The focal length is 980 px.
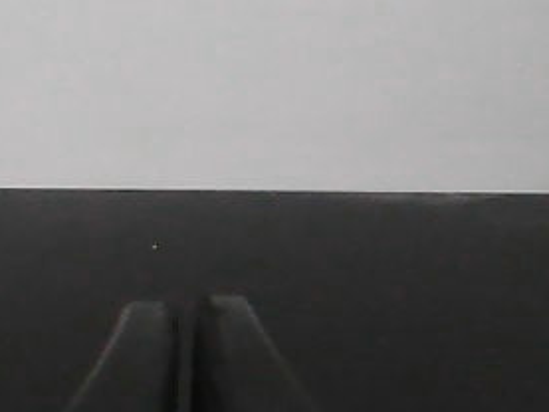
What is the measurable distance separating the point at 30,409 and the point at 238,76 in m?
0.381

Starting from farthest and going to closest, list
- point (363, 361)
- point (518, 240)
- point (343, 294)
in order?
point (518, 240), point (343, 294), point (363, 361)

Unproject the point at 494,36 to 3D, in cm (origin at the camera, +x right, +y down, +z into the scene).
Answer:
(18.3, -14.3, 83.7)

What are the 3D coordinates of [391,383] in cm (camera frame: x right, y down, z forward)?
(6.8, 10.4, 60.1)

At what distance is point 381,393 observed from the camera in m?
0.592

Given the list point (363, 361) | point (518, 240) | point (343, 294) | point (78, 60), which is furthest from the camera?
point (78, 60)

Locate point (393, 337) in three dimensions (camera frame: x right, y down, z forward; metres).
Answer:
(0.075, 0.084, 0.650)

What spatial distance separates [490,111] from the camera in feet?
2.834

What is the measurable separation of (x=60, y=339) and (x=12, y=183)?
296mm

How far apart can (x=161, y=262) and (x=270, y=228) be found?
0.344ft

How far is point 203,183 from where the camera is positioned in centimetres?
88.9

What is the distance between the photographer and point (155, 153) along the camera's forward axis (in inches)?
34.66

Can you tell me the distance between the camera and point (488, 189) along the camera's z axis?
889 mm

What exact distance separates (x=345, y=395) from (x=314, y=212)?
0.885 feet

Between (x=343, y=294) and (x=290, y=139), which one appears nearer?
(x=343, y=294)

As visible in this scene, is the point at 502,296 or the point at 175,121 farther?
the point at 175,121

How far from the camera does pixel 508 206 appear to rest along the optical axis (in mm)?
858

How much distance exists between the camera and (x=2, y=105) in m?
0.866

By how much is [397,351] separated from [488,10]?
33.5 cm

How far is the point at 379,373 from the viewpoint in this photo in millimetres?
612

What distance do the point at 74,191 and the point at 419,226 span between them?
309 millimetres

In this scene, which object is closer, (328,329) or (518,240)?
(328,329)

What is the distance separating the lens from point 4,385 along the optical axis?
58.9 centimetres
